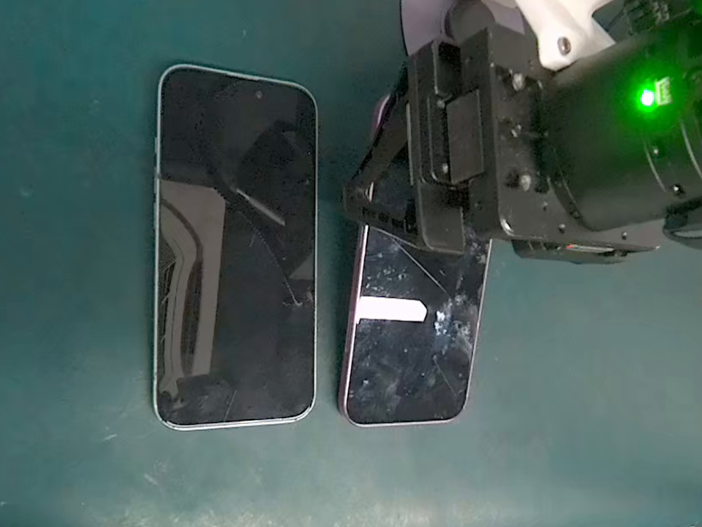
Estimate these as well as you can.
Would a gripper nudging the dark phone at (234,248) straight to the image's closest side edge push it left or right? left
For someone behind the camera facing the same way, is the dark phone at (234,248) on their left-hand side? yes
